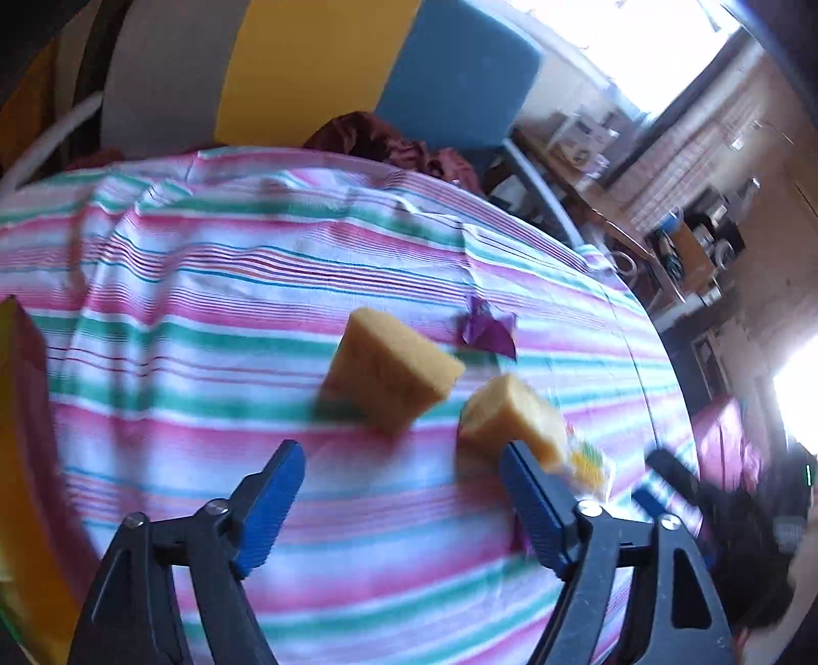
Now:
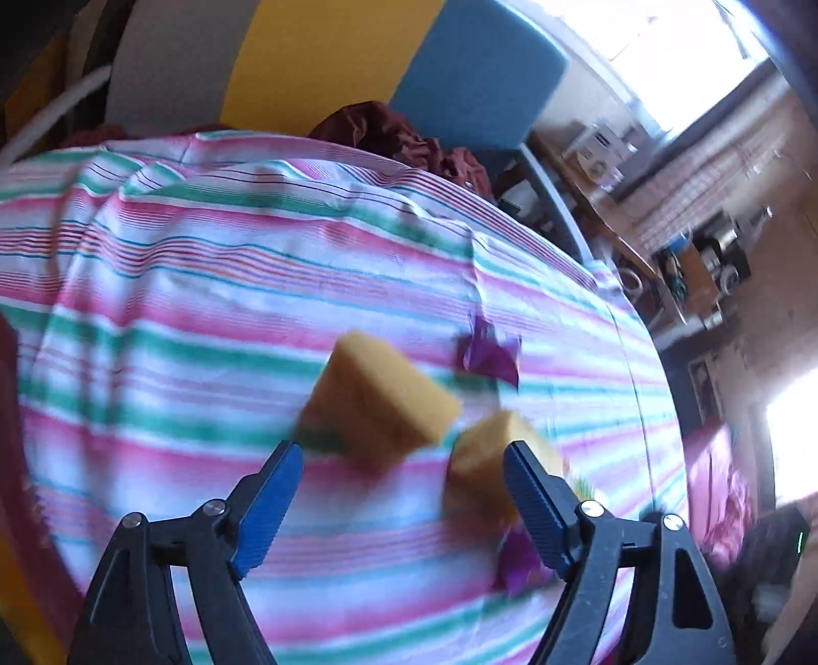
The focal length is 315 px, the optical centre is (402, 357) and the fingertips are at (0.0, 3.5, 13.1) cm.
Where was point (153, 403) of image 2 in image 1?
[184, 388]
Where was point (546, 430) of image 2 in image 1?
[547, 398]
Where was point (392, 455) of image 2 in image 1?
[405, 416]
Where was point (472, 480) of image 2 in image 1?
[481, 443]
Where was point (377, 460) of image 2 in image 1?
[392, 427]
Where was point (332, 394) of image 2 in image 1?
[348, 369]
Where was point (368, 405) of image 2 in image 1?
[382, 376]
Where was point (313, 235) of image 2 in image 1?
[318, 234]
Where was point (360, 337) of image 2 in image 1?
[371, 314]
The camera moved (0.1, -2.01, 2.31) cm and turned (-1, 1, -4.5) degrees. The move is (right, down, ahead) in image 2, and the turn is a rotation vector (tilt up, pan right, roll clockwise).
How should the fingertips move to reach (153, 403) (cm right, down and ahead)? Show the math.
In image 1: (184, 388)
Lens distortion: too large to triangulate
Depth by eye: about 13.0 cm
Right of the camera: about -13.5 cm
Down from the camera: about 2.5 cm
Offset = (right, down, depth) - fingertips = (-13.5, 2.5, 13.0) - (0.0, 3.5, 13.1) = (-13.5, -1.0, -0.1) cm
Between the fingers? no
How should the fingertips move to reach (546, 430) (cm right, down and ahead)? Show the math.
In image 1: (547, 398)
Lens distortion: small
Corrected for the turn = (547, 398) rotated by (1, -1, 4.5) degrees = (537, 403)
Disparity in y = 403 - 430 = -27 px
Pixels from centre = 403 - 357 = 46 px
Depth = (focal length * move down - pixels from centre * move ahead) / disparity = (315 * (-2.01) - 46 * 2.31) / (-27) = (-633.15 - 106.26) / (-27) = -739.41 / (-27) = 27.4 cm
Right of the camera: about 13.8 cm
Down from the camera: about 7.0 cm
Offset = (right, down, depth) - fingertips = (13.8, 7.0, 27.4) - (0.0, 3.5, 13.1) = (13.8, 3.5, 14.3) cm
Between the fingers? no
